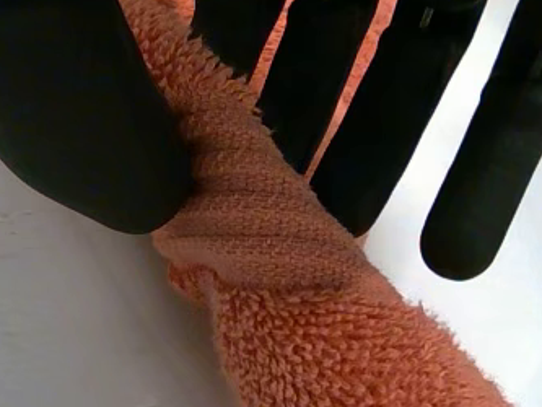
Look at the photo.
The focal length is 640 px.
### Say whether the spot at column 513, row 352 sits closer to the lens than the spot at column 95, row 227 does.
no

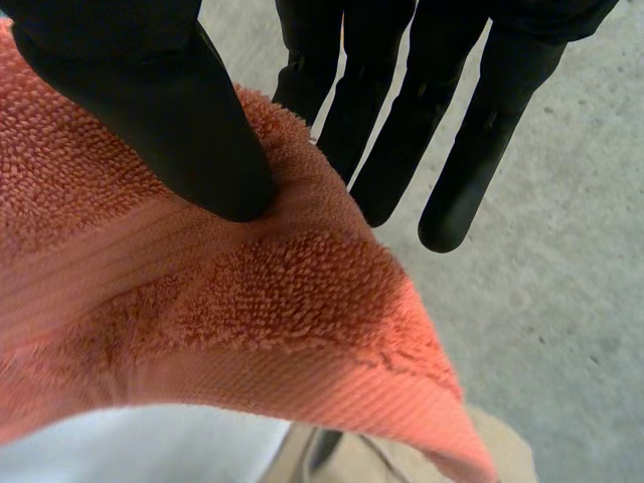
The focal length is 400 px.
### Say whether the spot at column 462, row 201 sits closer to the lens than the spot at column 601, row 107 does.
yes

